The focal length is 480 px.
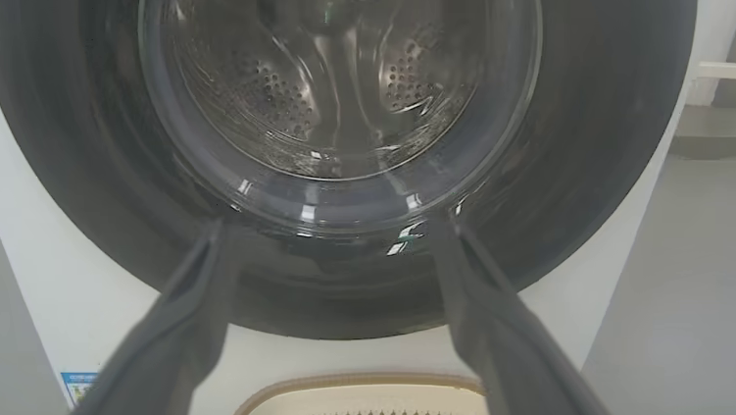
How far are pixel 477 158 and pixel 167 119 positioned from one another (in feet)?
0.883

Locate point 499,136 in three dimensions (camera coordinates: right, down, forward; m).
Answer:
(0.113, -0.061, 0.415)

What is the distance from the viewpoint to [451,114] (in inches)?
16.86

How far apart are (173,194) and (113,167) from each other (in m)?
0.052

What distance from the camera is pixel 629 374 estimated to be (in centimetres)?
72.9

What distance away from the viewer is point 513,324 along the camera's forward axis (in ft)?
0.253

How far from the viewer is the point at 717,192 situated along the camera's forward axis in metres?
1.218

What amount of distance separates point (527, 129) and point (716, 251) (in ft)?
2.855

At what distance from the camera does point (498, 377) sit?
0.241ft

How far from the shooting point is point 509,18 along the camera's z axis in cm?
36.5

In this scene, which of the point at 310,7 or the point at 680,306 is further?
the point at 680,306

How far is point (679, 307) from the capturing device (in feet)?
2.814

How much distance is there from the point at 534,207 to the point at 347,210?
0.540ft

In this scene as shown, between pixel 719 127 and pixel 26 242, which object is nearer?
pixel 26 242

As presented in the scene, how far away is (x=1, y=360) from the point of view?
0.669 m

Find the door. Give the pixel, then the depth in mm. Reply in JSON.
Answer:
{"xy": [606, 46], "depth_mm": 337}

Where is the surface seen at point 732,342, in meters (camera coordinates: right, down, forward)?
(0.589, 0.219, 0.789)

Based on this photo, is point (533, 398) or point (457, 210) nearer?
point (533, 398)
